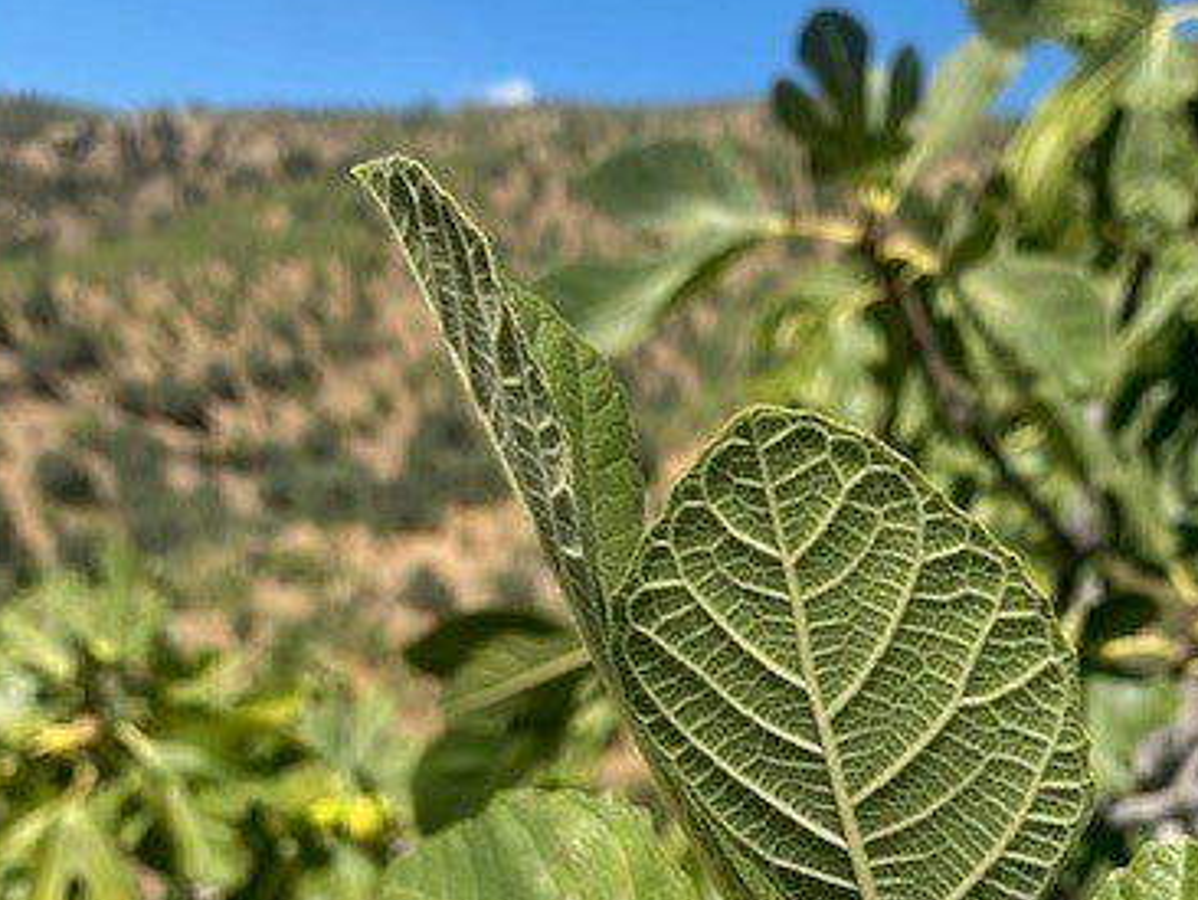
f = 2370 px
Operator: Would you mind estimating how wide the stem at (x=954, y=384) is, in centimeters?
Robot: 1.0 centimeters
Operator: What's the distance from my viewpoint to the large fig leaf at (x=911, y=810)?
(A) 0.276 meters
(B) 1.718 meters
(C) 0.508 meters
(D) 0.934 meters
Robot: A
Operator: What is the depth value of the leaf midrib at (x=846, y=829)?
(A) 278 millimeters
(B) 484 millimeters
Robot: A
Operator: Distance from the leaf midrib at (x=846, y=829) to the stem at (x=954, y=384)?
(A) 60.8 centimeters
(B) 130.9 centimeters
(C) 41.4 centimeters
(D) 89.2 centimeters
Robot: C
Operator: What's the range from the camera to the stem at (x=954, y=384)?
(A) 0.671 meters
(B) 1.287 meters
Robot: A
